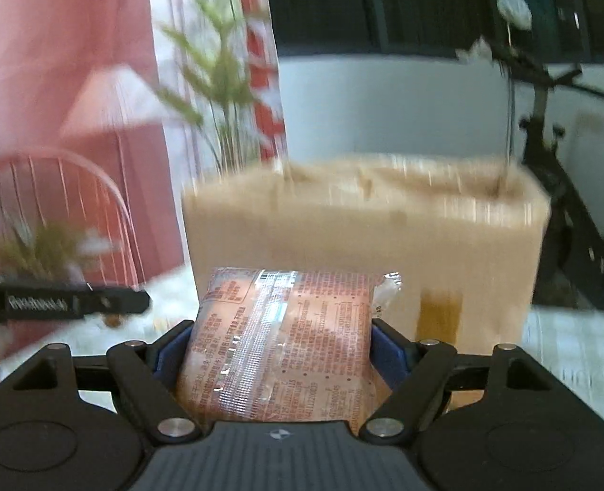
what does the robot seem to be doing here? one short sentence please it seems to be moving a wrapped package into or out of the box.
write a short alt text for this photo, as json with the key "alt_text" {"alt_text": "a robot gripper holding a clear-wrapped package with printed text, in front of a tan box on a table"}
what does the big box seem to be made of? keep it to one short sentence it looks like it's made of cardboard.
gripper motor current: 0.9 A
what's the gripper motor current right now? 0.9 A
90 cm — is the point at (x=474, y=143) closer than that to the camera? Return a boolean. False
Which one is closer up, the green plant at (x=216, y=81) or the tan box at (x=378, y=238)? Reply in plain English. The tan box is closer.
